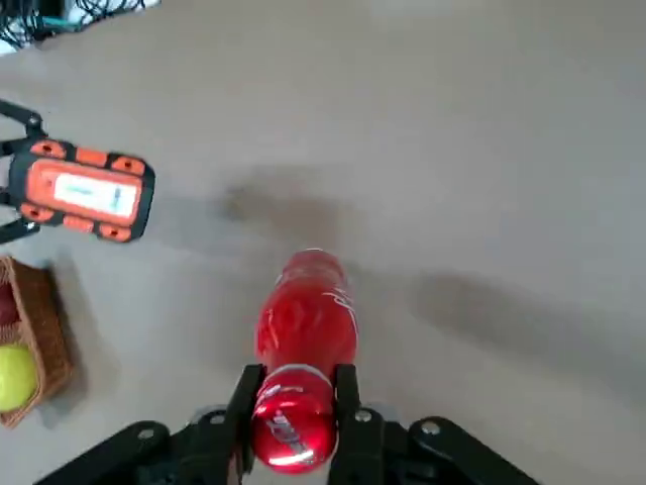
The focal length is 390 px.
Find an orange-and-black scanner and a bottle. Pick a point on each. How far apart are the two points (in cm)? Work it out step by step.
Orange-and-black scanner: at (64, 184), depth ≈ 27.0 cm
Bottle: at (306, 330), depth ≈ 16.1 cm
Difference across the image ≈ 19.0 cm
Depth difference = 27.0 - 16.1 = 10.9 cm
Distance = √(difference across the image² + depth difference²) = √(19.0² + 10.9²) = 21.9 cm
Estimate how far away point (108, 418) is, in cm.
63.8
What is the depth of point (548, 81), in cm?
33.1
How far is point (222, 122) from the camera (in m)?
0.527
